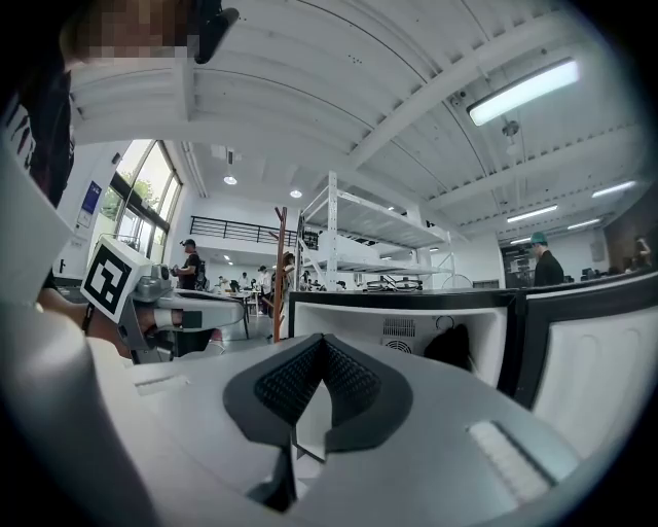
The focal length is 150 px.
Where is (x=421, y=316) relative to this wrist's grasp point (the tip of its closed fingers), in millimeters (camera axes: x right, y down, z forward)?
(253, 100, 250)

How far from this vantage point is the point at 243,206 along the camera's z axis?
5991 mm

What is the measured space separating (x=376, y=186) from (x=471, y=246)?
386.5 centimetres

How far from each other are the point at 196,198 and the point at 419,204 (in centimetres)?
798.3

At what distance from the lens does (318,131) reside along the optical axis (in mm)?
1445

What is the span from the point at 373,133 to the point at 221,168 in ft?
16.91

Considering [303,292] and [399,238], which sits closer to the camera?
[303,292]

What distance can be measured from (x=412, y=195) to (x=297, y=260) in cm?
239.6

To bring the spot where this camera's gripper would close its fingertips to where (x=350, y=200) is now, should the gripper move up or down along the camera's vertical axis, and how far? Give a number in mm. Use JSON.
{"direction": "up", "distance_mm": 448}

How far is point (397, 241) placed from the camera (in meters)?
1.99

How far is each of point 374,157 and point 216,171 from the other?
5362 mm

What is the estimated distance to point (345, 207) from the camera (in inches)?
43.89

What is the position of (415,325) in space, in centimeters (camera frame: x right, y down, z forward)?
(23.5, 17.9, 36.0)

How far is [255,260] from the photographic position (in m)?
5.91

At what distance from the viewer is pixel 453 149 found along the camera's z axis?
1.39 meters

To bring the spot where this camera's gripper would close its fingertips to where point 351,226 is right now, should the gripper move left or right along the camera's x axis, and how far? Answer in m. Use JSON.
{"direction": "right", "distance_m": 0.246}

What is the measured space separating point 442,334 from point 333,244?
2.195ft

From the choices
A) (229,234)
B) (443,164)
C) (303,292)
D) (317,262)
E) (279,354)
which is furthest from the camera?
(229,234)

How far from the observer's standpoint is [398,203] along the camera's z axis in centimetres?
238.1

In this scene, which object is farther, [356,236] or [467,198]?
[467,198]

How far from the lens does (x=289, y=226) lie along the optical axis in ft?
20.15

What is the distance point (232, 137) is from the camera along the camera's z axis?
1.19 meters

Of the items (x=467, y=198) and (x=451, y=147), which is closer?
(x=451, y=147)

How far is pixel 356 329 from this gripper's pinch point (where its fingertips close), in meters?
0.40

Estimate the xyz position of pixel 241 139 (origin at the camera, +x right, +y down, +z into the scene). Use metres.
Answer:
(-0.891, -1.228, 1.235)

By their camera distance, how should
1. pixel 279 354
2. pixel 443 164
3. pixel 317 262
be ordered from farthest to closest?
pixel 443 164 > pixel 317 262 > pixel 279 354

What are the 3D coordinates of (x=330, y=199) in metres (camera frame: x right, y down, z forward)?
(0.018, -0.370, 0.924)
